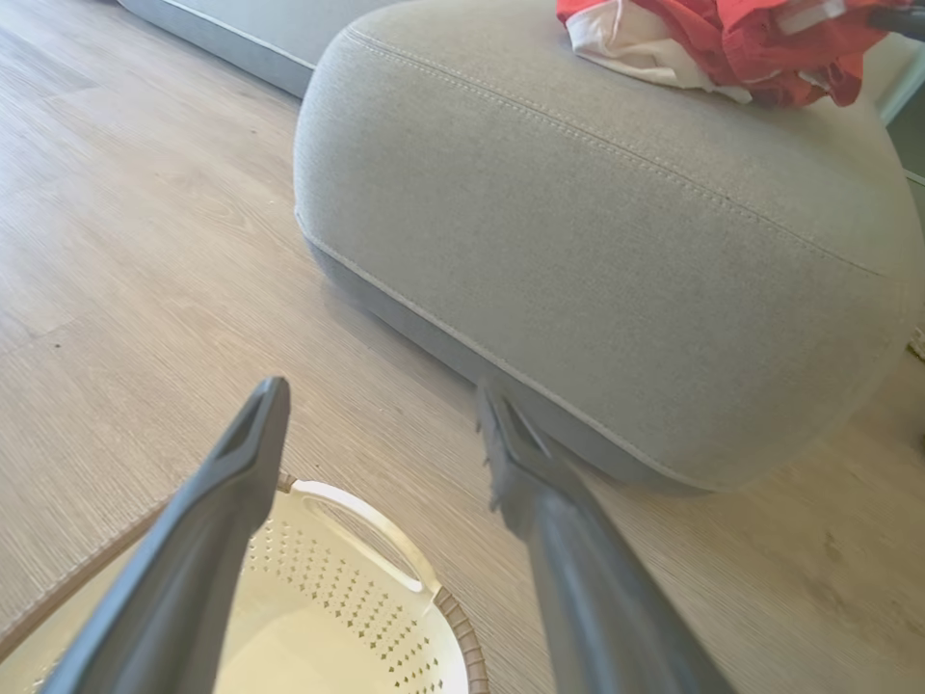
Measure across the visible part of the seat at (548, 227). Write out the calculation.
Actual span ≈ 55.6 cm
Endpoints: (294, 153), (908, 333)
Span in the image = √((908 - 294)² + (333 - 153)²) = 640 px
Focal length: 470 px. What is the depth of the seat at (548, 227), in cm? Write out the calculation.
Depth = focal length · actual span / span in the image = 470 · 55.6 / 640 = 40.8 cm
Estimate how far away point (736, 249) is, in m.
0.327
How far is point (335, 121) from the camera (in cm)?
46.9
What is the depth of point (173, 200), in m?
0.771
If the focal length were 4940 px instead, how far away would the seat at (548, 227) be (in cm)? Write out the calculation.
Depth = focal length · actual span / span in the image = 4940 · 55.6 / 640 = 429.2 cm
